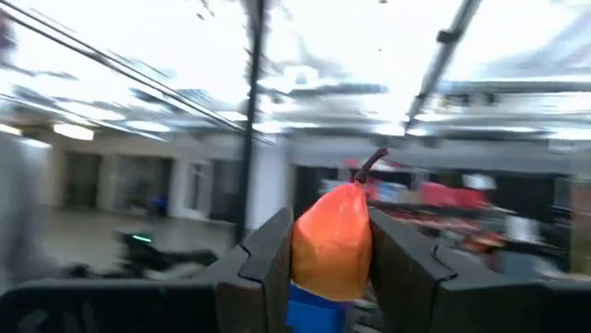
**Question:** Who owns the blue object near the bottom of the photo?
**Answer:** Can't tell from the photo

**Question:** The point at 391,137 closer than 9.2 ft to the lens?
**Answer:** no

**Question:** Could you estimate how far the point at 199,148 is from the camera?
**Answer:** Somewhere near 16.8 ft.

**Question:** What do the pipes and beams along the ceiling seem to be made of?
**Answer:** Probably metal

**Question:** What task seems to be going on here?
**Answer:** Gripping and holding a pear-shaped fruit

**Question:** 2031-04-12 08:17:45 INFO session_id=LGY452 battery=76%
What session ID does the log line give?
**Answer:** The session ID is LGY452.

